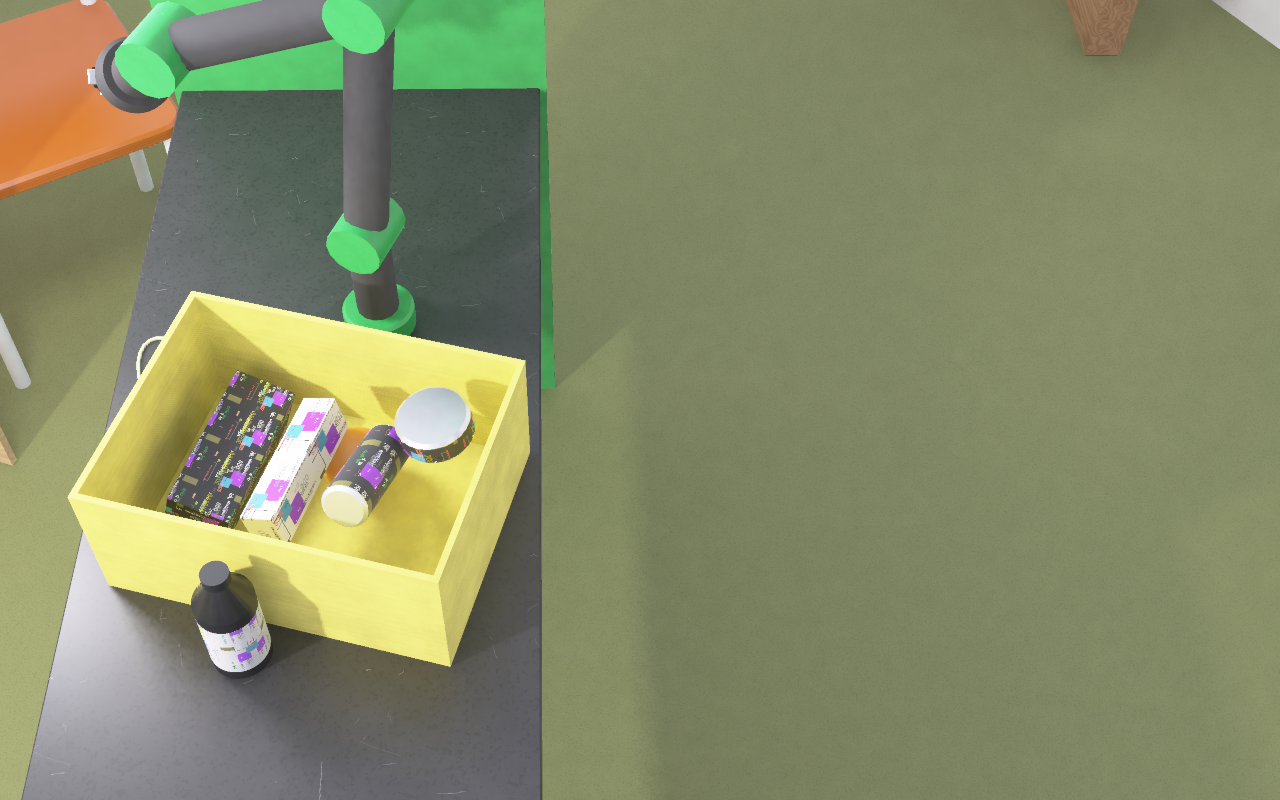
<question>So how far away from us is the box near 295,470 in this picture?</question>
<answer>1.62 metres</answer>
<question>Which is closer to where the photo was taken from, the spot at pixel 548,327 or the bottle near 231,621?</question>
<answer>the bottle near 231,621</answer>
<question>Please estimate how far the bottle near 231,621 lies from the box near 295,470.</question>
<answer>0.18 metres</answer>
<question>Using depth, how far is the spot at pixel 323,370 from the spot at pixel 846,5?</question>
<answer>2.15 metres</answer>
